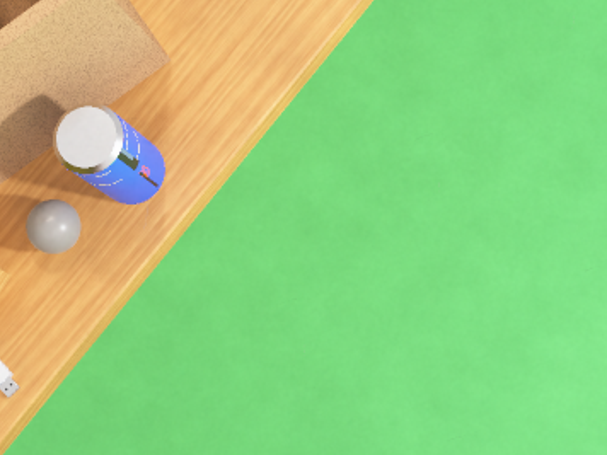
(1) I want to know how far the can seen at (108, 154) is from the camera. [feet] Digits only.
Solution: 4.3
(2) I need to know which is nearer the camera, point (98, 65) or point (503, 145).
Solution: point (98, 65)
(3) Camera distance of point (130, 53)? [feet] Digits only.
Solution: 4.6
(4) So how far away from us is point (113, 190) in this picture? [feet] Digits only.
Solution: 4.5
